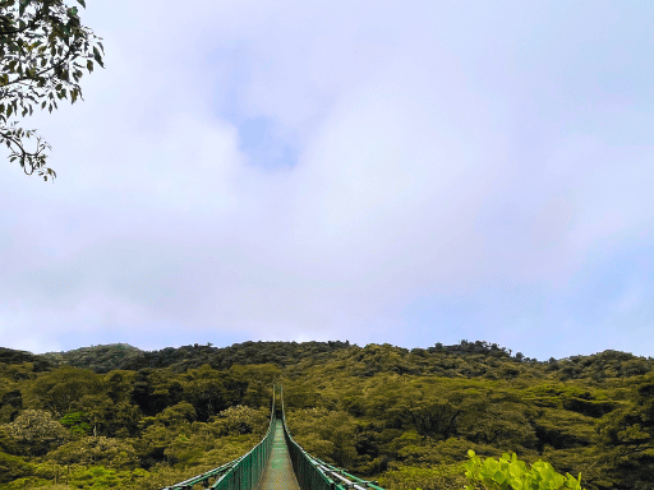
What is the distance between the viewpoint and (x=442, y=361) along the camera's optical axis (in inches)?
2558

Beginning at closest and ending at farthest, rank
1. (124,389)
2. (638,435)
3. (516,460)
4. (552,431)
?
(516,460) → (638,435) → (552,431) → (124,389)

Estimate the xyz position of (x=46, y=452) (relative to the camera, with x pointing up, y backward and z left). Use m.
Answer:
(-10.75, -21.90, 14.55)

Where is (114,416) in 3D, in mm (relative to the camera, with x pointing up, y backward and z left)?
(-11115, -28018, 13800)

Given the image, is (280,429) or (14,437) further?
(280,429)

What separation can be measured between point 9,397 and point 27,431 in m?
12.8

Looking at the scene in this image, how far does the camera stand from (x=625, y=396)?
28026 mm

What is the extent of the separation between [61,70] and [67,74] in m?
0.04

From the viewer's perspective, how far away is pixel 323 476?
440cm

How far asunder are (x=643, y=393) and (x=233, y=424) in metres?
20.2

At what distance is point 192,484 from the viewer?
3500 millimetres

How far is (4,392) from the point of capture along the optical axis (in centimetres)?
3313

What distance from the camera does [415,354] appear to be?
73.5 metres

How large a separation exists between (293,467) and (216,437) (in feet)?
44.9

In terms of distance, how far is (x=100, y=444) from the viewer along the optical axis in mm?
20357

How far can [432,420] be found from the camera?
27.8 m

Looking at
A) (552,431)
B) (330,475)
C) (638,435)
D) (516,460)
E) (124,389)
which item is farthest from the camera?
(124,389)

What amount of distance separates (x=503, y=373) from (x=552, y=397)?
24.9 metres

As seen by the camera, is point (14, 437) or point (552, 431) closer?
point (14, 437)

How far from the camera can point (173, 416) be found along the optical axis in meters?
27.9

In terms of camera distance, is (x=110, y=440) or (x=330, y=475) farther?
(x=110, y=440)

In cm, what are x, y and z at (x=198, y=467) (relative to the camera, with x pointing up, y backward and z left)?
(-733, -1446, 426)

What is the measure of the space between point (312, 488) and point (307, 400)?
35927 mm
